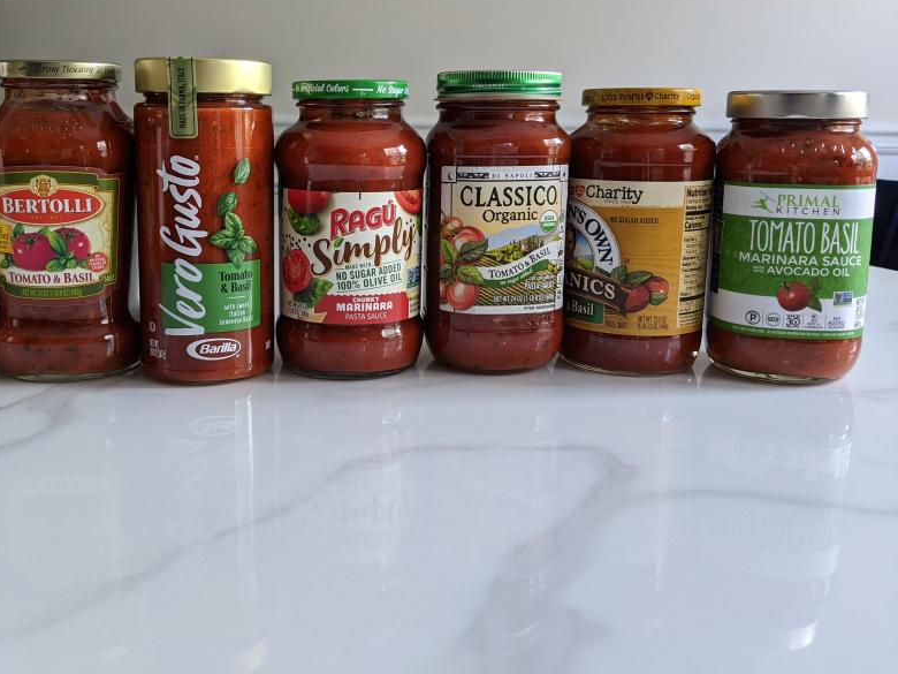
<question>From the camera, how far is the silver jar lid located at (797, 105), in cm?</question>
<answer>Approximately 76.1 centimeters</answer>
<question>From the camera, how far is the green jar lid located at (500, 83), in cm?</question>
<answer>Approximately 77.2 centimeters</answer>
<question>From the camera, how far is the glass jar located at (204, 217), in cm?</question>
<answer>Approximately 76.3 centimeters</answer>
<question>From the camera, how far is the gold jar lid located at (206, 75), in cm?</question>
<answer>Approximately 74.9 centimeters</answer>
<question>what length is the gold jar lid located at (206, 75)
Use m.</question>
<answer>Approximately 0.075 meters</answer>
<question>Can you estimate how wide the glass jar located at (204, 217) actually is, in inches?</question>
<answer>Approximately 2.9 inches</answer>
